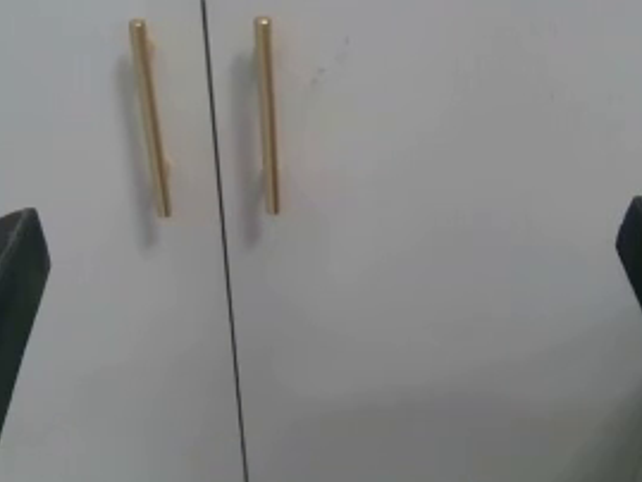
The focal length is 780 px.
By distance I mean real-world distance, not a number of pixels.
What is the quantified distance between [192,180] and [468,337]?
0.933 feet

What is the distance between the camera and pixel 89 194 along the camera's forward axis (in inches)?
23.10

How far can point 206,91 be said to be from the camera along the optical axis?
54.4 centimetres

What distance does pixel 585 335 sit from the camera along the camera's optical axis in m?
0.705

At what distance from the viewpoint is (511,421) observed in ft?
2.506

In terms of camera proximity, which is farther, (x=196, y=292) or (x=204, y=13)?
(x=196, y=292)

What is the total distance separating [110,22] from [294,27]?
121mm

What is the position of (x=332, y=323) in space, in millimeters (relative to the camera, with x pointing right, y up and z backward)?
(8, -71, -676)

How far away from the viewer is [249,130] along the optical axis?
1.853 ft

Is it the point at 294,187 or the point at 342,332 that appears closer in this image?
the point at 294,187

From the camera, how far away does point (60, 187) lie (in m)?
0.581

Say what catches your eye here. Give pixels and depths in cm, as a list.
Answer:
- cabinet doors (211, 256): 62.7 cm

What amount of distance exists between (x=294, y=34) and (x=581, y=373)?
420mm

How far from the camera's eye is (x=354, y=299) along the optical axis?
2.171 ft

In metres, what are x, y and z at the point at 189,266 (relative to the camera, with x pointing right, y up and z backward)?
(-0.109, -0.020, -0.630)

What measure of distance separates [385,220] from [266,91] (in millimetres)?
159

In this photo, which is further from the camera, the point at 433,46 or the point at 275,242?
the point at 275,242

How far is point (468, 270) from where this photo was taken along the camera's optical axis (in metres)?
0.653
